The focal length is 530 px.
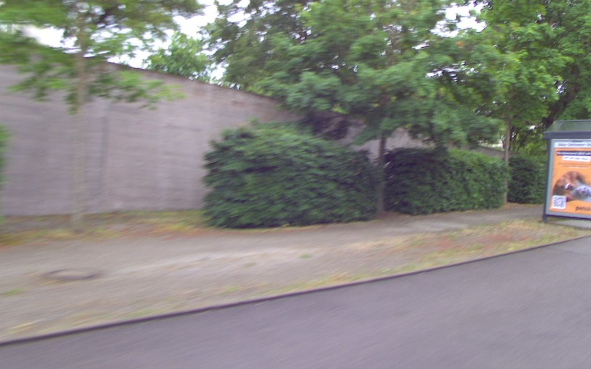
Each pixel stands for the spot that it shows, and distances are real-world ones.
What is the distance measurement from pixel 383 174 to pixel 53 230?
7.95m

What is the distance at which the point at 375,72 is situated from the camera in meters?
11.3

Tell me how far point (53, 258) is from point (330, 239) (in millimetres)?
4715

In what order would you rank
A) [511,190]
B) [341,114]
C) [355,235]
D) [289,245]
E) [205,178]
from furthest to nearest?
[511,190]
[341,114]
[205,178]
[355,235]
[289,245]

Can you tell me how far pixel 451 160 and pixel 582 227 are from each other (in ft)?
12.3

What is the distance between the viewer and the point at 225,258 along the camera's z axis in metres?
7.56

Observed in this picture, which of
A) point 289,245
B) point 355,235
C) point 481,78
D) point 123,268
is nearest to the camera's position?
point 123,268

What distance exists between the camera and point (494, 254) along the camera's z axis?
908 cm

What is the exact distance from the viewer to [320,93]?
12828 millimetres

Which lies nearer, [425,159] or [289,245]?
[289,245]

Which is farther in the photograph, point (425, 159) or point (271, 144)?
point (425, 159)

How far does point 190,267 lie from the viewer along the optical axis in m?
6.92

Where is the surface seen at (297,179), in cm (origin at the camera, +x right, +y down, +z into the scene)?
(5, -10, 1119)

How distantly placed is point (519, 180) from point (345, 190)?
1056cm

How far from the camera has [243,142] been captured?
1062cm

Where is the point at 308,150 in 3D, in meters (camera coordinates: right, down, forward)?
(0.30, -0.70, 11.42)

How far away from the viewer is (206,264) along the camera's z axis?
718cm

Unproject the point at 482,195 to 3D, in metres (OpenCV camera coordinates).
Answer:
(6.04, 0.35, 17.20)

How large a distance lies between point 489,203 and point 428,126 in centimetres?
655

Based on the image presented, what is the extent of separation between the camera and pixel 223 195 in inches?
418

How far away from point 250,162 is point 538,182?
1388 cm

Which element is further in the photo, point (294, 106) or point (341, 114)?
point (341, 114)

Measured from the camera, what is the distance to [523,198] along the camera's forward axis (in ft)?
66.3
